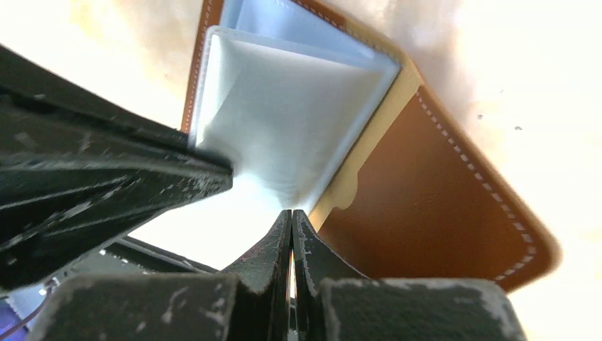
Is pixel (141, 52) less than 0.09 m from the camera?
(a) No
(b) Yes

(a)

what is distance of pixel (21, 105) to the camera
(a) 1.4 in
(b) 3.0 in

(b)

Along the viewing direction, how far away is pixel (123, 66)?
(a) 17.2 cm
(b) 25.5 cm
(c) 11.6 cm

(a)

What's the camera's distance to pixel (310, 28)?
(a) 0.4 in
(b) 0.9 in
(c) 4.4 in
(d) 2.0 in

(c)

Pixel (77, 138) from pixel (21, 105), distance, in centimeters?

1.4 cm.

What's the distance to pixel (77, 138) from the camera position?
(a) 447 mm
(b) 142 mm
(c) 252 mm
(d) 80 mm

(d)

